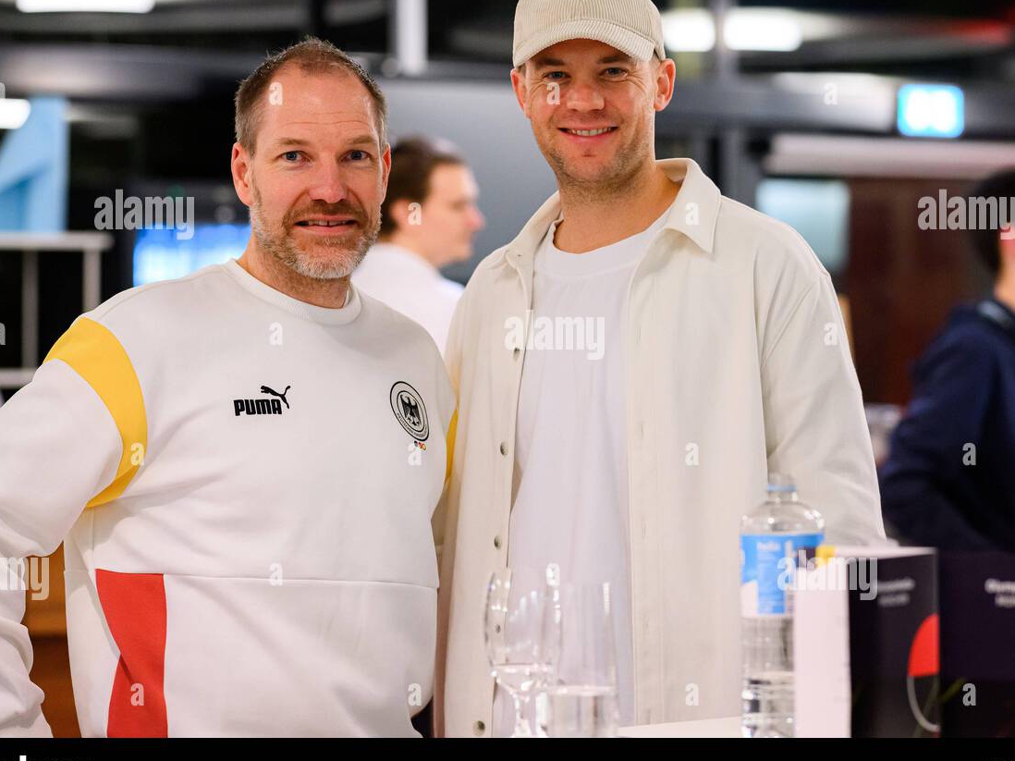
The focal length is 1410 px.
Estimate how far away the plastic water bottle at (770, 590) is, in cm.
169.5
